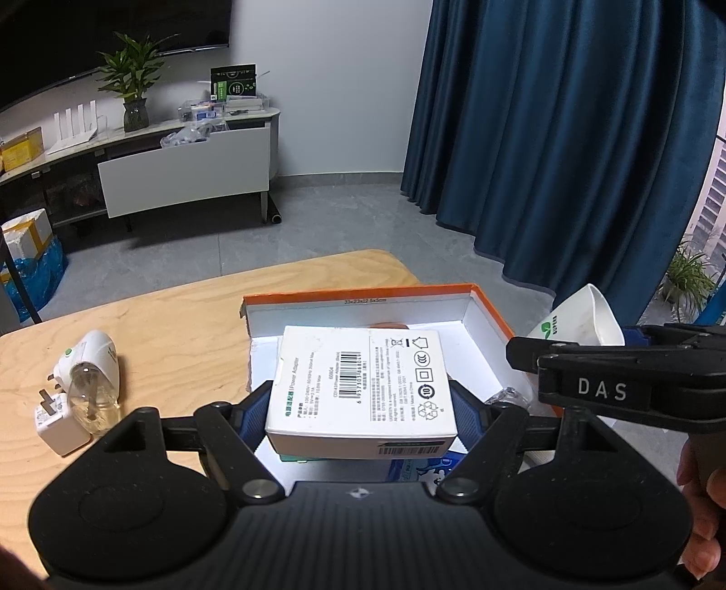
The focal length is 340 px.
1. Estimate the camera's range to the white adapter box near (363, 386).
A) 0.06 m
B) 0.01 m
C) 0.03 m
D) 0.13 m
D
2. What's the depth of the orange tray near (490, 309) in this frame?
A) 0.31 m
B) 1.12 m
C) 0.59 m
A
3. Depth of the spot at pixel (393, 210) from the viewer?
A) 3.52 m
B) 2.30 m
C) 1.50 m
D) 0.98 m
C
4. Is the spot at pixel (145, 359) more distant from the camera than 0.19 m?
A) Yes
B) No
A
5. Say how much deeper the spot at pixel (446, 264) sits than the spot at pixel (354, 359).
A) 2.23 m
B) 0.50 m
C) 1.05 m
C
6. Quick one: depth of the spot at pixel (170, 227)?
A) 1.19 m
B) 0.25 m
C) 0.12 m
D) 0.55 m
A
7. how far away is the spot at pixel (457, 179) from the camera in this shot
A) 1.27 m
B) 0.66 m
A
